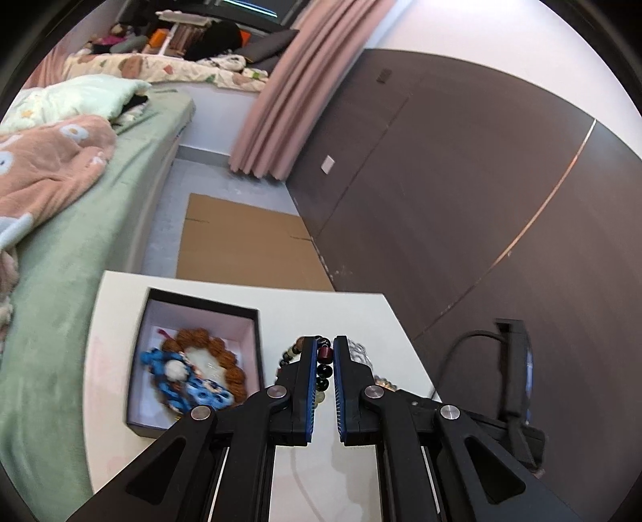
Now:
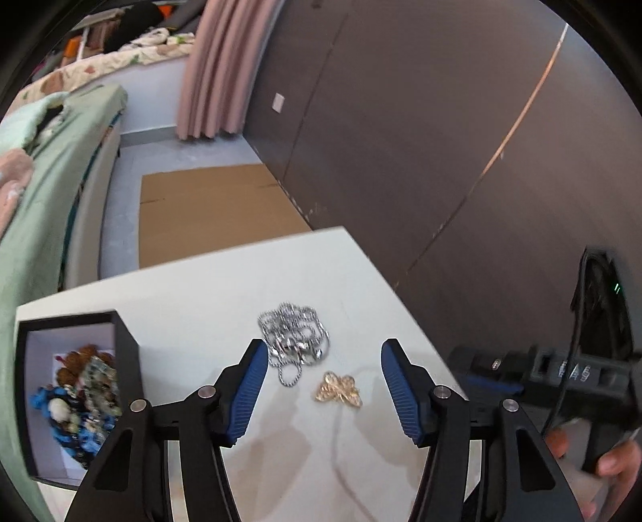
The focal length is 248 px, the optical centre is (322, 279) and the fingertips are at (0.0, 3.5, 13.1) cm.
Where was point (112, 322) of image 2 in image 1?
[252, 319]
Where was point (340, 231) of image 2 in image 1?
[379, 297]
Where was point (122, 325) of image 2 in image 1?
[255, 324]
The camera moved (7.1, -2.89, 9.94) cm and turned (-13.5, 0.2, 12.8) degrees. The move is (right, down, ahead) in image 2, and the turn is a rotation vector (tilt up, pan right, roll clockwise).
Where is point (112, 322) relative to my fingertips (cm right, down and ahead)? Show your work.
In image 1: (252, 319)
Lens distortion: too large to triangulate
Depth by eye: about 11.2 cm
Right of the camera: about -13.3 cm
Down from the camera: about 2.7 cm
From the fingertips = (right, down, depth) - fingertips = (-13.3, 2.7, 11.2) - (0.0, 3.5, 13.1) = (-13.3, -0.8, -1.9) cm
Would the fingertips close on that exact spot? no
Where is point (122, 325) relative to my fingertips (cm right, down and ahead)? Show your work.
In image 1: (255, 324)
Lens distortion: too large to triangulate
Depth by eye: about 12.1 cm
Right of the camera: about -13.2 cm
Down from the camera: about 3.0 cm
From the fingertips = (right, down, depth) - fingertips = (-13.2, 3.0, 12.1) - (0.0, 3.5, 13.1) = (-13.2, -0.5, -1.0) cm
Would the fingertips close on that exact spot? no
